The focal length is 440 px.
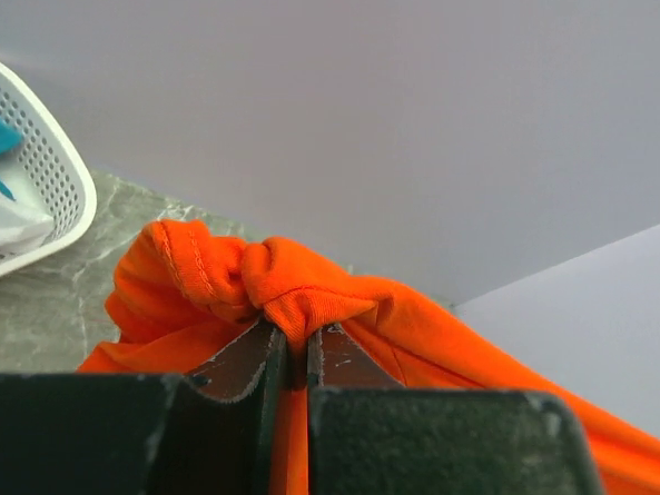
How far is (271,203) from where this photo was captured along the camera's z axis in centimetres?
66.0

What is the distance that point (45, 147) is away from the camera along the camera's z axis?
18.14 inches

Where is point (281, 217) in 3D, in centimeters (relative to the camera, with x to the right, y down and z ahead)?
(-7.8, -4.8, 69.5)

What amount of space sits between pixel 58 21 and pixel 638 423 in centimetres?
98.0

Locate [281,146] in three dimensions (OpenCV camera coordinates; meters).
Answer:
(-0.064, -0.131, 0.564)

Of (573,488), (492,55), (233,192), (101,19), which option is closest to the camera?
(573,488)

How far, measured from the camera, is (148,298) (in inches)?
5.92

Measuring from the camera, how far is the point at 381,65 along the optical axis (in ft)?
1.556

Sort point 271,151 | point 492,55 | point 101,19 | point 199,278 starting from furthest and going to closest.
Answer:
point 271,151 → point 492,55 → point 101,19 → point 199,278

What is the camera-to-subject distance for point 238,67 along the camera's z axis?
0.464 metres

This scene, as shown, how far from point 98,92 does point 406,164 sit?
1.286ft

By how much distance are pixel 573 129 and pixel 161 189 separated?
1.860 feet

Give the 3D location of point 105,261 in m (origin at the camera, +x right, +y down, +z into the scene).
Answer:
(-0.273, 0.018, 0.520)

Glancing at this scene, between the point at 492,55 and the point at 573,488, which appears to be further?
the point at 492,55

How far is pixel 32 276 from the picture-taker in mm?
459

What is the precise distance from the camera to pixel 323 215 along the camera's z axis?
2.291ft

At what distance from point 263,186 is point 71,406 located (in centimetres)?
61.0

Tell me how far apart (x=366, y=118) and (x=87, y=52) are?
31.1 centimetres

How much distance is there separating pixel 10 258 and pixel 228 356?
43.4 centimetres

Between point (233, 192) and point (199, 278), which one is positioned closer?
point (199, 278)

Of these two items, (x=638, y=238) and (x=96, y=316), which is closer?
(x=96, y=316)

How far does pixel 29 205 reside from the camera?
462mm

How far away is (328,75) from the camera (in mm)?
480
